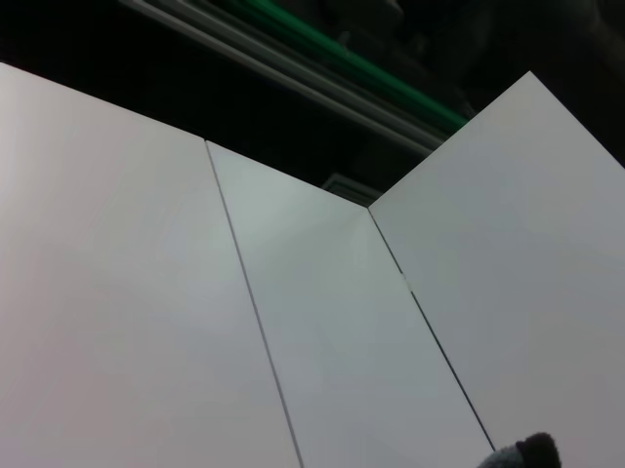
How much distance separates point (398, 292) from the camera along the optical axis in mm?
955

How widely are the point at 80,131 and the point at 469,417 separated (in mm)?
626

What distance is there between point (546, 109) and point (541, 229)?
0.199 metres

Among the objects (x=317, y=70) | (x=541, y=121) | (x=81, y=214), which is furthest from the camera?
(x=317, y=70)

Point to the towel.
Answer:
(522,453)

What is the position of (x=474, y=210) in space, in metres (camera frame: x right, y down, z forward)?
(0.272, -0.044, 0.966)

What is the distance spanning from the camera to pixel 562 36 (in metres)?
2.269

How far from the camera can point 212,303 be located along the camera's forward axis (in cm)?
63.5

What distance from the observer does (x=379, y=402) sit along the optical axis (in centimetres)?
71.5

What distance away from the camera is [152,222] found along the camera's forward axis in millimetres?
661

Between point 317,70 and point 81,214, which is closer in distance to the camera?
point 81,214

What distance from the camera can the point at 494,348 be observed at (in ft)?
2.828

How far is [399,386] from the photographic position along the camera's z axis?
77.0 centimetres

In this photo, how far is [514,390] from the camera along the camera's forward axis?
32.43 inches

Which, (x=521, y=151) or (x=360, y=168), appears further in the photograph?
(x=360, y=168)

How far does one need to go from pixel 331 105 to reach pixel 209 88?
395 millimetres

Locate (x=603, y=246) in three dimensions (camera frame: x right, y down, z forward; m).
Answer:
(0.398, 0.012, 0.806)

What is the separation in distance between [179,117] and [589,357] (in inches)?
54.75
